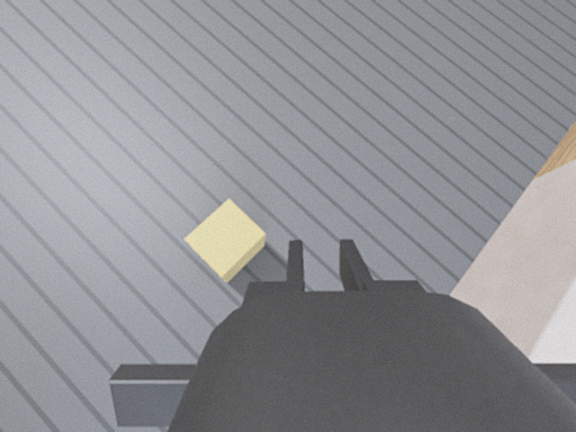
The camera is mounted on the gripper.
Q1. What depth does the camera see the block at <227, 240> at, in m? Tell me briefly.
A1. Around 0.244 m.

Q2. quick q: the spot at <263, 192> under 0.5 m from the cam? (yes/no)
A2. Yes.

Q3. What distance is the spot at <108, 240> from the camera at, in m? Tell me briefly.
A3. About 0.279 m from the camera.

Q4. Give the depth of the spot at <237, 163> relative to the camera. (in m) Tell me briefly.
A4. About 0.312 m.

Q5. Depth of the spot at <469, 160> from the viewer, in m? Tell me briefly.
A5. Close to 0.339 m.

Q6. What's the camera's distance to the spot at <93, 132>, in m? Tell me briefly.
A6. 0.307 m from the camera.

Q7. i need the depth for the spot at <435, 285>
(in m) Tell me briefly.
A7. I'd estimate 0.297 m.

